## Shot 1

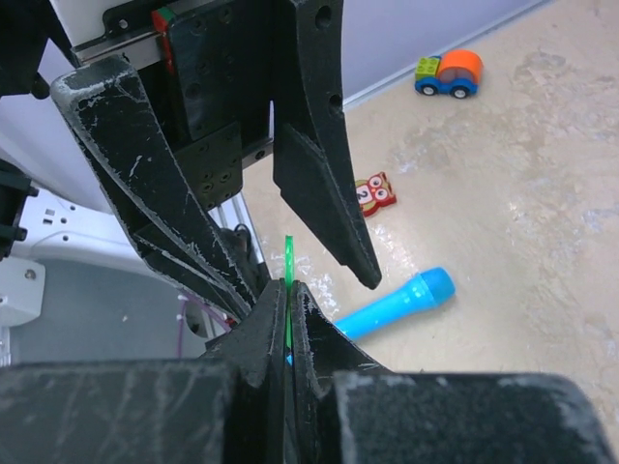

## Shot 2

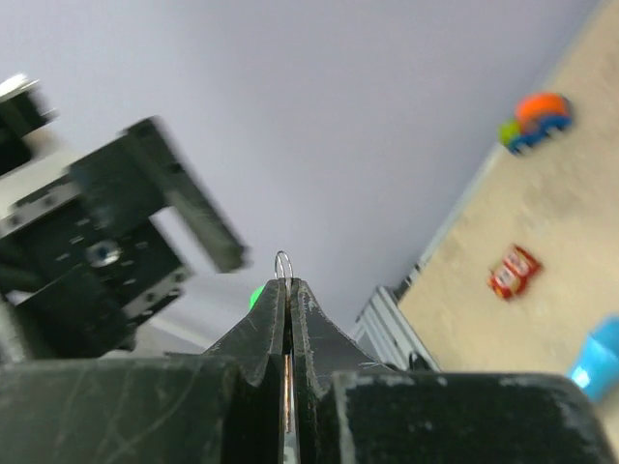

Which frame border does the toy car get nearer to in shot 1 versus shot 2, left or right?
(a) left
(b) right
(a)
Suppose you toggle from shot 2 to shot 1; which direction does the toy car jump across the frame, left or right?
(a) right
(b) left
(b)
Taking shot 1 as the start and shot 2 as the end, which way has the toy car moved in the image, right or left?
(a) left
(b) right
(b)
